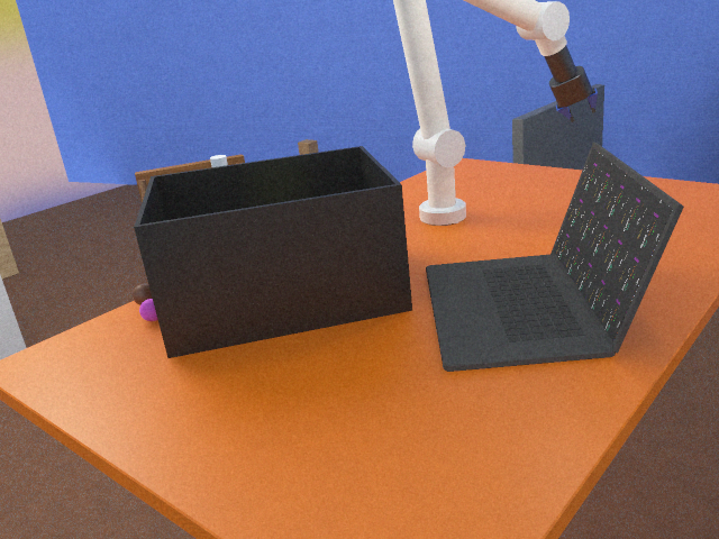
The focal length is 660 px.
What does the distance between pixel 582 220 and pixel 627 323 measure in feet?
0.911

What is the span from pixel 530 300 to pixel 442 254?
11.34 inches

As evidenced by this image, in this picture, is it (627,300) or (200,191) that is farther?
(200,191)

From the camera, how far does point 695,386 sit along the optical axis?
2.344 metres

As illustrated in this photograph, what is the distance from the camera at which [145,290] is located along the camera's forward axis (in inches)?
48.61

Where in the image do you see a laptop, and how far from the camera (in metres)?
(562, 284), 1.116 metres

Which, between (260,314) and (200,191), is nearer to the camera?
(260,314)

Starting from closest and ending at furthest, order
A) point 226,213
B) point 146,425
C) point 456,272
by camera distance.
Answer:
point 146,425 → point 226,213 → point 456,272

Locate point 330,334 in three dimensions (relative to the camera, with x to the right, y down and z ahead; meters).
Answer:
(-0.046, 0.104, 1.073)

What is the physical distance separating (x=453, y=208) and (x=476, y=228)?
0.243 feet

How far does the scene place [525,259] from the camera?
1227 millimetres

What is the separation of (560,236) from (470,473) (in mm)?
606

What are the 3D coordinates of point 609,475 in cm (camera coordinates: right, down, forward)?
(76.2, 62.9, 199.3)

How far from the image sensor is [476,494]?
0.707m

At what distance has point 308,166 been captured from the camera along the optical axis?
1289 mm

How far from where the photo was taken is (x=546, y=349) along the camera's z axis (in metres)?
0.933

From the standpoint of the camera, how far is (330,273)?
41.77 inches

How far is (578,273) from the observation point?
109.1cm
